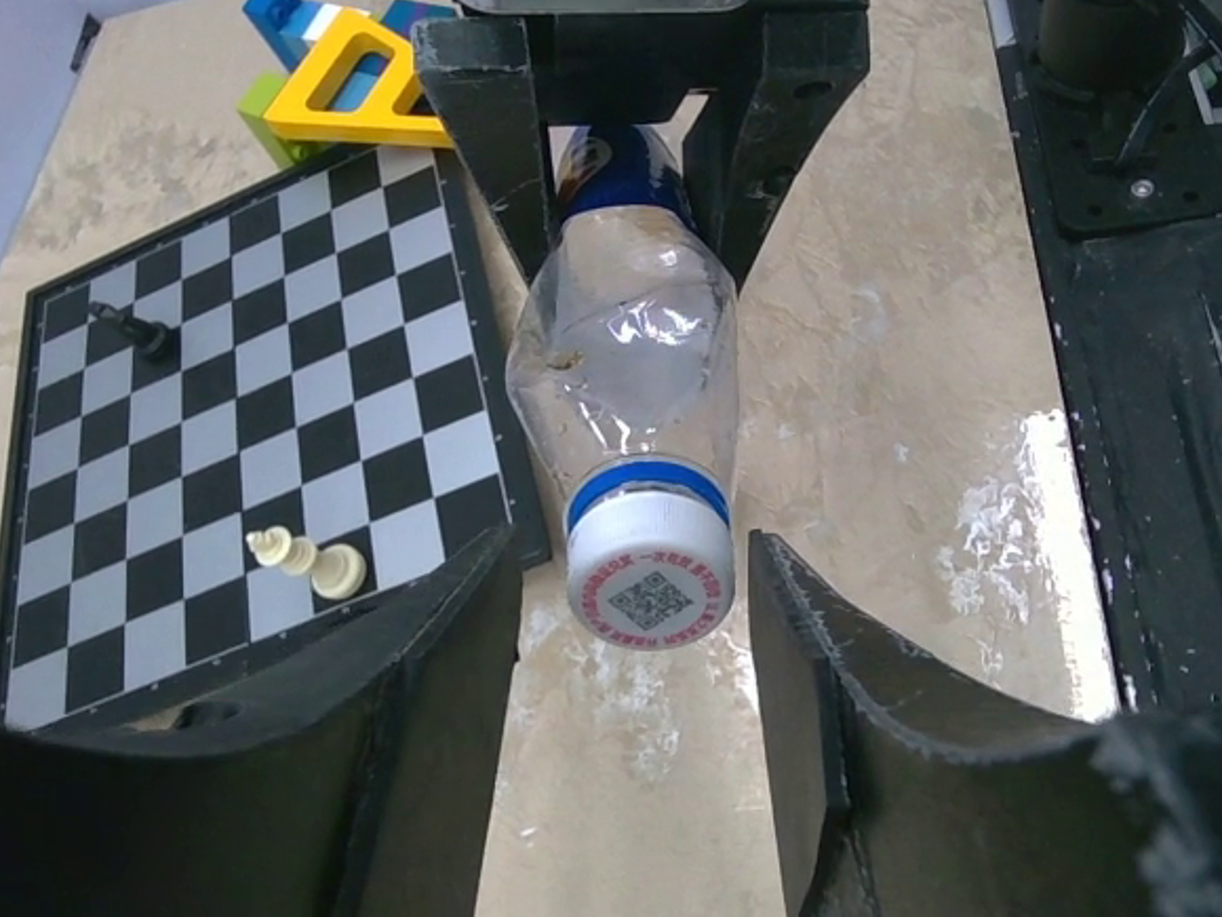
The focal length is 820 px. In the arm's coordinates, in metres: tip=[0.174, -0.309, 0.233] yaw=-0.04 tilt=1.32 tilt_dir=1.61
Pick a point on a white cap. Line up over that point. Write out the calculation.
White cap: at (647, 553)
Spot straight below the gripper: (631, 553)
Error right in the image ≈ 0.007 m
Error up in the image ≈ -0.004 m
Image right, in the arm's axes = (cos(yaw), sin(yaw)) = (cos(-0.04), sin(-0.04)) = (0.999, -0.040)
Image up, in the arm's axes = (-sin(yaw), cos(yaw)) = (0.040, 0.999)
Move = error right × image right + error up × image up = 0.007 × (0.999, -0.040) + (-0.004) × (0.040, 0.999) = (0.007, -0.004) m
Target = tip + move = (0.174, -0.309) + (0.007, -0.004) = (0.181, -0.313) m
Distance to move = √(0.007² + (-0.004)²) = 0.008 m
Lined up already (within 0.02 m)? 0.008 < 0.02, so yes
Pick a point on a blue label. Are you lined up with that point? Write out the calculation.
Blue label: at (614, 167)
Spot straight below the gripper: (631, 553)
Error right in the image ≈ -0.012 m
Error up in the image ≈ 0.111 m
Image right, in the arm's axes = (cos(yaw), sin(yaw)) = (cos(-0.04), sin(-0.04)) = (0.999, -0.040)
Image up, in the arm's axes = (-sin(yaw), cos(yaw)) = (0.040, 0.999)
Move = error right × image right + error up × image up = -0.012 × (0.999, -0.040) + 0.111 × (0.040, 0.999) = (-0.008, 0.111) m
Target = tip + move = (0.174, -0.309) + (-0.008, 0.111) = (0.166, -0.198) m
Distance to move = √((-0.008)² + 0.111²) = 0.111 m
Lined up (within 0.02 m)? 0.111 ≥ 0.02, so no
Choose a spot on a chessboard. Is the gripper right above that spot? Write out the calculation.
Chessboard: at (323, 401)
Spot straight below the gripper: (631, 553)
Error right in the image ≈ -0.245 m
Error up in the image ≈ 0.162 m
Image right, in the arm's axes = (cos(yaw), sin(yaw)) = (cos(-0.04), sin(-0.04)) = (0.999, -0.040)
Image up, in the arm's axes = (-sin(yaw), cos(yaw)) = (0.040, 0.999)
Move = error right × image right + error up × image up = -0.245 × (0.999, -0.040) + 0.162 × (0.040, 0.999) = (-0.238, 0.172) m
Target = tip + move = (0.174, -0.309) + (-0.238, 0.172) = (-0.064, -0.137) m
Distance to move = √((-0.238)² + 0.172²) = 0.294 m
Lined up (within 0.02 m)? 0.294 ≥ 0.02, so no
